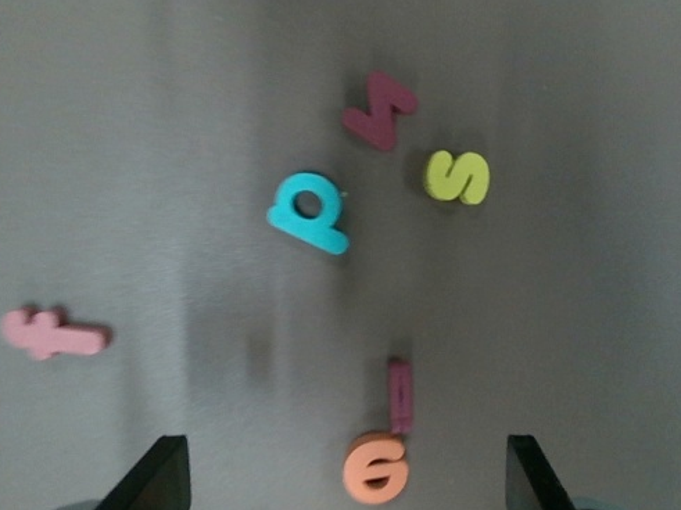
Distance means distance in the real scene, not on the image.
What's the spatial distance between pixel <319, 31> and pixel <308, 426>?
15.3 centimetres
Measure how far pixel <531, 42> and pixel <498, 234> are from each other.
My estimate is 8.0 centimetres.
Can you tell how far pixel <498, 234> is from the camera?
Approximately 21.4 centimetres.
Does pixel <319, 31> fall at a range of less than 50 centimetres from the camera?
yes
Check: pixel <531, 42> nearer than 39 centimetres to camera?
yes
I'm wondering how far pixel <169, 496> is from pixel <587, 495>.
It comes to 17.3 centimetres.
